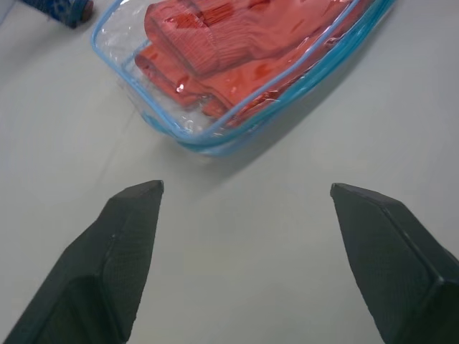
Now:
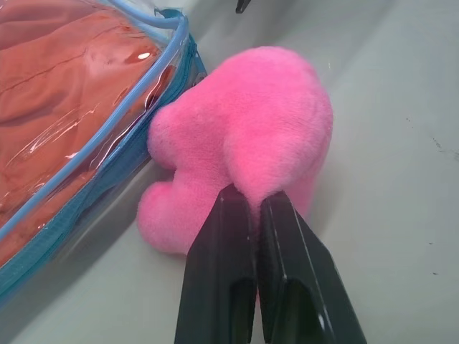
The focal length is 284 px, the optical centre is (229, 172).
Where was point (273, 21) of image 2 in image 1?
out of view
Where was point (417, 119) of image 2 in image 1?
out of view
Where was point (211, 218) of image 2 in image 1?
on the gripper
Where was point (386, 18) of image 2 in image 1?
out of view
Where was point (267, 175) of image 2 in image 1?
out of view
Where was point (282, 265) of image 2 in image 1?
on the gripper
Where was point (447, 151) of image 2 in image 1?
out of view
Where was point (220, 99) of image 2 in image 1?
out of view
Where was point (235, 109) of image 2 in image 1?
out of view
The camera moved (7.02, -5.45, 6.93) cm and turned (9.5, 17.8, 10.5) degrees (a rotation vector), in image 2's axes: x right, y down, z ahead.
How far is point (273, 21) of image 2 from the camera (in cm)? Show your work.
In image 1: out of view, so can't triangulate
Depth by eye: about 21.5 cm
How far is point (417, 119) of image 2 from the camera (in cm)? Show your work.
In image 1: out of view, so can't triangulate
Depth by eye: about 16.1 cm
